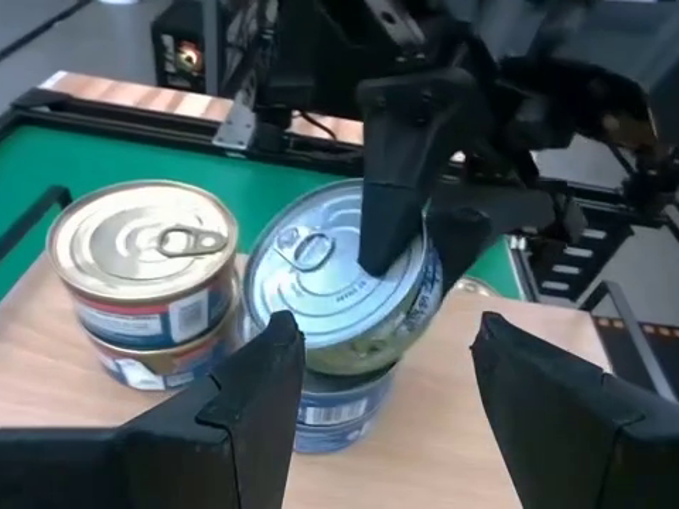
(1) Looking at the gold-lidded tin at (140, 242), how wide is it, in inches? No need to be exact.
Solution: 3 in wide.
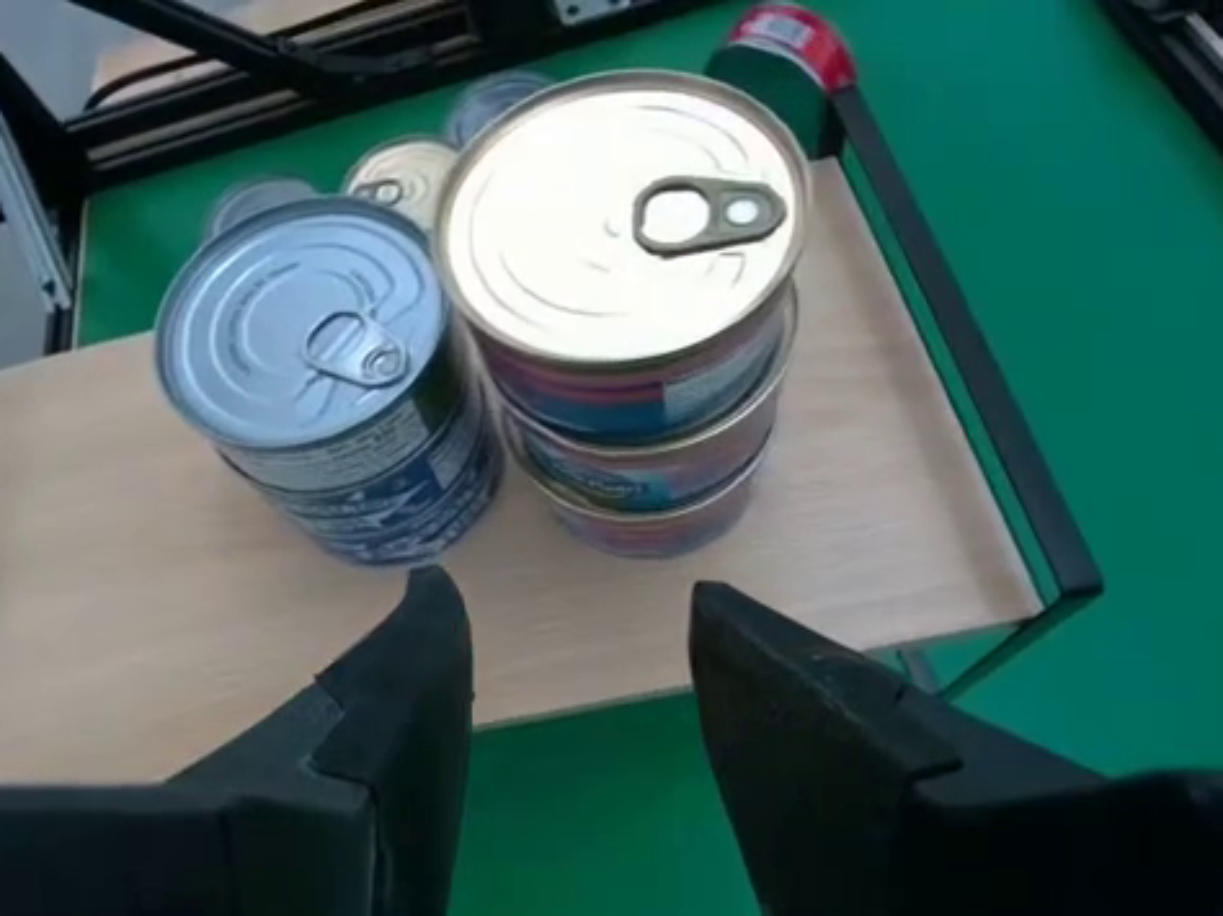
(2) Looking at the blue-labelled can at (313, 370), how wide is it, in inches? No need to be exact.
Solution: 3 in wide.
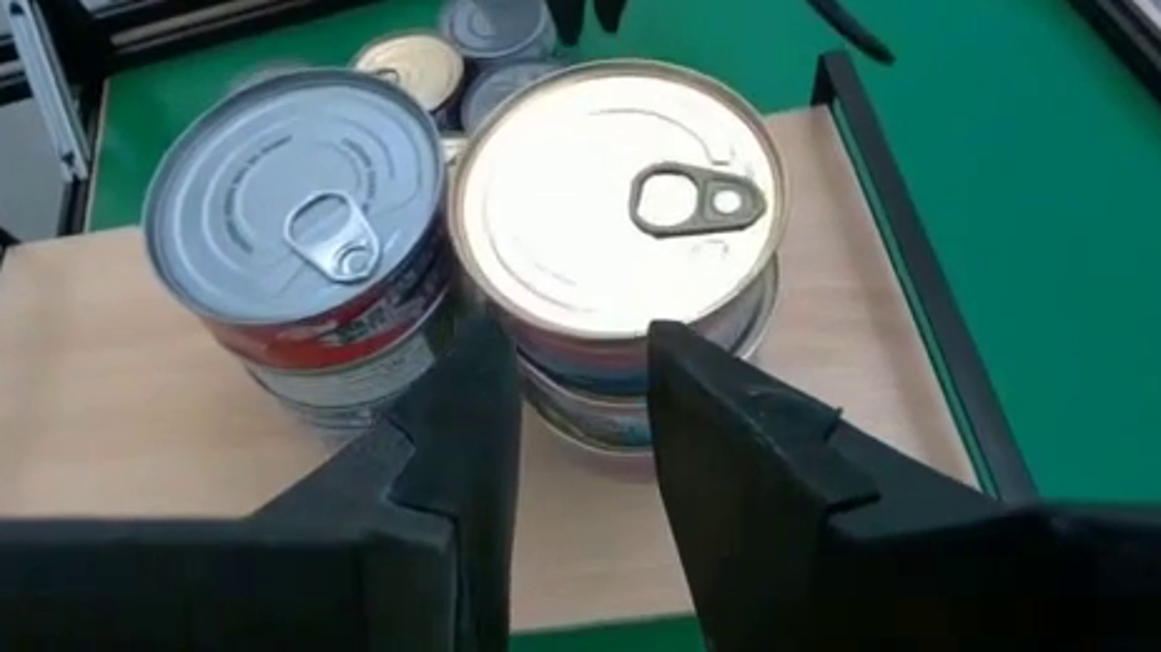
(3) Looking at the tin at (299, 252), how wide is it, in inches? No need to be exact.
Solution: 3 in wide.
